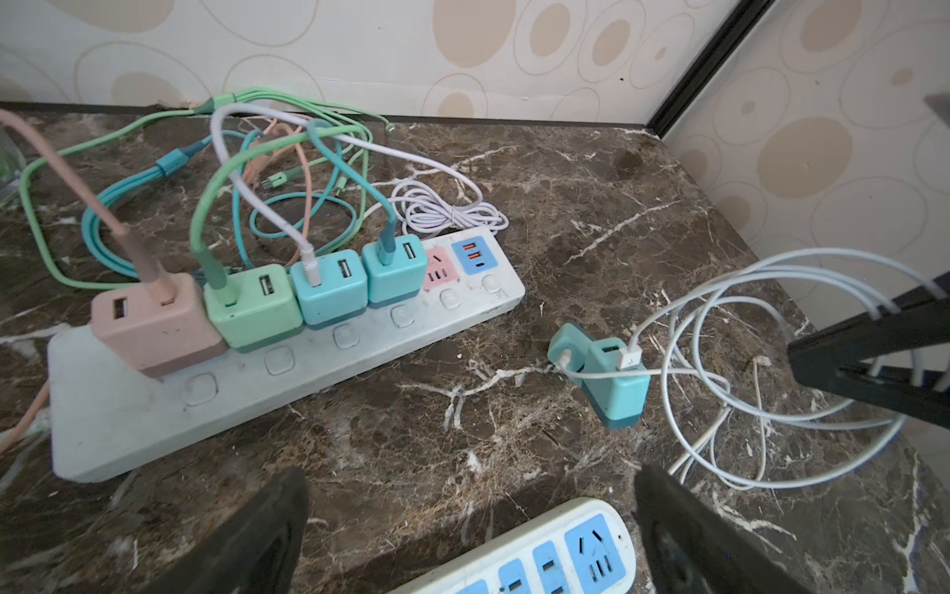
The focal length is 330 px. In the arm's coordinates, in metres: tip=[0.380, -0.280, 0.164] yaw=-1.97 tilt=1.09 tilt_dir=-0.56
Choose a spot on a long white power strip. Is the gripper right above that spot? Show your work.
Long white power strip: at (288, 374)
Going straight down, the gripper lands at: (402, 512)
Error right in the picture ≈ -0.083 m
Error up in the picture ≈ 0.067 m
Picture right, in the arm's axes = (cos(yaw), sin(yaw)) = (cos(-1.97), sin(-1.97)) = (-0.389, -0.921)
Picture up, in the arm's axes = (-sin(yaw), cos(yaw)) = (0.921, -0.389)
Move = error right * picture right + error up * picture up = -0.083 * (-0.389, -0.921) + 0.067 * (0.921, -0.389) = (0.094, 0.050) m
Goal = tip + move = (0.380, -0.280) + (0.094, 0.050) = (0.474, -0.230) m
Distance to move = sqrt(0.094^2 + 0.050^2) = 0.106 m
Lined up (within 0.02 m)? 0.106 >= 0.02, so no
